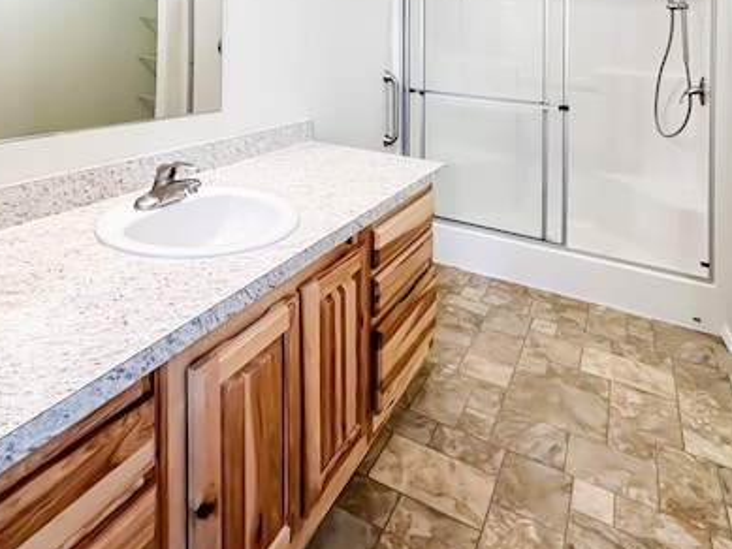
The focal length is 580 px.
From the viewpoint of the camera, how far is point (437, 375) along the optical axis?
252 centimetres

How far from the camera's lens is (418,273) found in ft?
6.68

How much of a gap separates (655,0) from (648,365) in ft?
6.81

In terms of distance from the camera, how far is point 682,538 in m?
1.82

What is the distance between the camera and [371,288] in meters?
1.65

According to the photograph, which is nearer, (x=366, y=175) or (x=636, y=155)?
(x=366, y=175)

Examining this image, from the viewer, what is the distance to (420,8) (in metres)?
3.57

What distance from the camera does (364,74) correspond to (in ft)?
9.95

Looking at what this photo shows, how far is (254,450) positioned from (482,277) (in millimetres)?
2654

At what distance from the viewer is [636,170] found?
3699 millimetres

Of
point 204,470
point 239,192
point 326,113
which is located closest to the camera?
point 204,470

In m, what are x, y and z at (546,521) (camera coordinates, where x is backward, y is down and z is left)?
(-1.82, 0.69, -0.49)

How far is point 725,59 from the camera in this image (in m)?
2.88

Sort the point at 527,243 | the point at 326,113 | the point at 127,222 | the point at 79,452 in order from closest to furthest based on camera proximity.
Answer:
the point at 79,452 → the point at 127,222 → the point at 326,113 → the point at 527,243

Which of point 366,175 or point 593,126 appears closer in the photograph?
point 366,175

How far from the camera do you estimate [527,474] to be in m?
2.00

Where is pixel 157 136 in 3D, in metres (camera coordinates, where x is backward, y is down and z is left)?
(-1.58, -0.40, 0.61)

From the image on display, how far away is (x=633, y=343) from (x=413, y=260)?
151cm

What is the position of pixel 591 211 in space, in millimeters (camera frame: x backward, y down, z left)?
(-3787, -408, -1357)

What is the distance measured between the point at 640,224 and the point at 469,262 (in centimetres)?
100

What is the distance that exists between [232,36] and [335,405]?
1229mm

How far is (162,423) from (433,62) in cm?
338

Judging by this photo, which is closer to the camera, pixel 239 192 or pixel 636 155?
pixel 239 192
